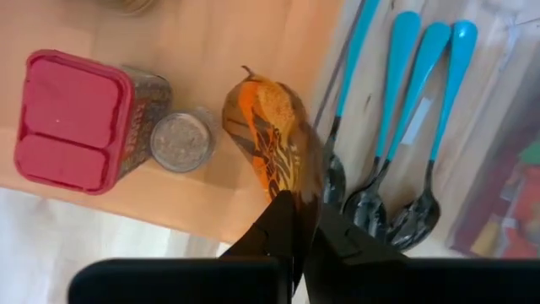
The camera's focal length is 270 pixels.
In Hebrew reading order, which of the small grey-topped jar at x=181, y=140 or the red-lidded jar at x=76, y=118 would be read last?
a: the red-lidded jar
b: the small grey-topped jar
a: the red-lidded jar
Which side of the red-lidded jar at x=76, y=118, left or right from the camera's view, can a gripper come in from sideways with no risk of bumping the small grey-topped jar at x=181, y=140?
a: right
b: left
b: left
